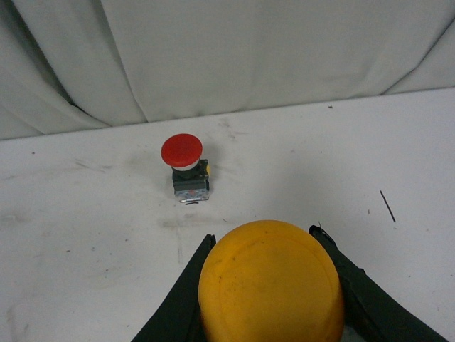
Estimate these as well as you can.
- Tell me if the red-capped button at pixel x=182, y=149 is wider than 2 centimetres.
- yes
